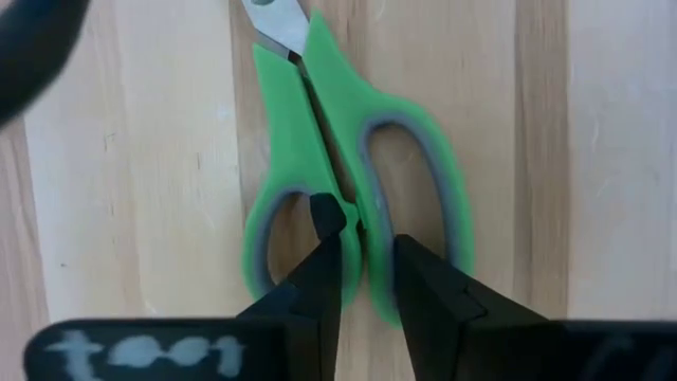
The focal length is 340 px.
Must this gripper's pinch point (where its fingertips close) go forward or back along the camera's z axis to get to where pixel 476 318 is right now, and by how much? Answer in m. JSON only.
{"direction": "back", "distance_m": 0.050}

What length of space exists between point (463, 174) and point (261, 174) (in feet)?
0.216

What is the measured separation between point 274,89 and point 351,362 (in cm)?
9.6

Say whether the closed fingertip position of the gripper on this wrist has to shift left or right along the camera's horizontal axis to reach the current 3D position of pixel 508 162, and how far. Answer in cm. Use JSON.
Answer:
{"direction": "right", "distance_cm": 4.1}

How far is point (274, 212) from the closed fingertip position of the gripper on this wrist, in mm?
35

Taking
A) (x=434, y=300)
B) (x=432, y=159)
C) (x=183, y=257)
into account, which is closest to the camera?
(x=434, y=300)

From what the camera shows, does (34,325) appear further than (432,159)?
Yes

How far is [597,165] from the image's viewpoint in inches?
4.02

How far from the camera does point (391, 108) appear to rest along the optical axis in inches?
4.05

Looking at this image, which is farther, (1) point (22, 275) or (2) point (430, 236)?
(1) point (22, 275)

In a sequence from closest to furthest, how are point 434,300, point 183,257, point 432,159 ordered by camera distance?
point 434,300 < point 432,159 < point 183,257

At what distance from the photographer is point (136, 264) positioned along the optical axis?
0.130 m

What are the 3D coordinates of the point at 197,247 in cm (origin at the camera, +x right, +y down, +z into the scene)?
(-5.3, 2.0, 12.5)

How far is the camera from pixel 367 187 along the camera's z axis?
4.13 inches

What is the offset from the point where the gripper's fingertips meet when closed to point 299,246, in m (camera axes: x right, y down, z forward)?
(-0.024, -0.001, 0.007)

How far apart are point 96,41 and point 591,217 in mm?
178

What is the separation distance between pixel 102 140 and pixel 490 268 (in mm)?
145

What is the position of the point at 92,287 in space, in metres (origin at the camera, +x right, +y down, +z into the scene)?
(-0.099, 0.037, 0.134)

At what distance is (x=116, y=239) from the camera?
0.130m

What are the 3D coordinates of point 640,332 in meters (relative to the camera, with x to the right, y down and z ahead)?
(0.031, 0.014, 0.035)

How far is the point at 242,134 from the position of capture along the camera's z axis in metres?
0.117

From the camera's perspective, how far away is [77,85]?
126mm

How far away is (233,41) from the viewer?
0.375 feet

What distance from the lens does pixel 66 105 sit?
0.419ft

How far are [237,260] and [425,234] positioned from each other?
67mm

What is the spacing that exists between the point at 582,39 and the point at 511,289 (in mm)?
78

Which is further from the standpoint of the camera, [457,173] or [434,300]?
[457,173]
